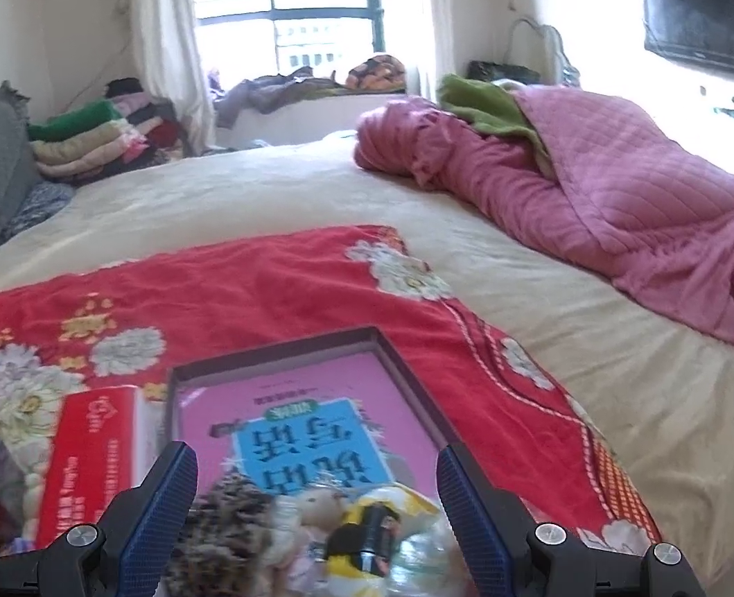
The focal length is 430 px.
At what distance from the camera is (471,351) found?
1.480 ft

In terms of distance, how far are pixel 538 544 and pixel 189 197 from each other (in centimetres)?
123.3

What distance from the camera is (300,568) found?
0.700 feet

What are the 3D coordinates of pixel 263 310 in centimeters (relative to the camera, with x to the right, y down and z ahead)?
(-13.5, 1.6, 55.3)

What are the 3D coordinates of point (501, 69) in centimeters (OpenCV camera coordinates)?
(107.5, -177.9, 287.6)

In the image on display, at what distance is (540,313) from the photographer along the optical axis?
21.08 inches

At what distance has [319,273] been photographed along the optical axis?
0.615 metres

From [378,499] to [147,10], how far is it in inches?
114.37

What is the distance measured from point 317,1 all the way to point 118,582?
12.962ft

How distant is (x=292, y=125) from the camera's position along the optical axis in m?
2.790

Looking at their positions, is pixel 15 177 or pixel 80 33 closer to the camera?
pixel 15 177

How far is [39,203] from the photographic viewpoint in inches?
48.73

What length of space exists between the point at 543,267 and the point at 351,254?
1.034 ft

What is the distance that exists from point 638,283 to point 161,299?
722 mm

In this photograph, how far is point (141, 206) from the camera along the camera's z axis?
3.609ft

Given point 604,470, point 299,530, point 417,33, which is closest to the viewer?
point 299,530

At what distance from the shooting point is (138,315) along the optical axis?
544 millimetres

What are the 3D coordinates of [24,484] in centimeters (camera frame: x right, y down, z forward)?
(-32.5, 17.3, 28.3)

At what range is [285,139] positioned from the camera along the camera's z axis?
9.221ft

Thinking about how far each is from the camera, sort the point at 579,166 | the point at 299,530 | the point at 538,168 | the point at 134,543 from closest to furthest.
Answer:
the point at 134,543, the point at 299,530, the point at 579,166, the point at 538,168

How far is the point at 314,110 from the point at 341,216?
88.69 inches

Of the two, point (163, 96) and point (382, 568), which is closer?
point (382, 568)

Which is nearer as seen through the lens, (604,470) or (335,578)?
(335,578)
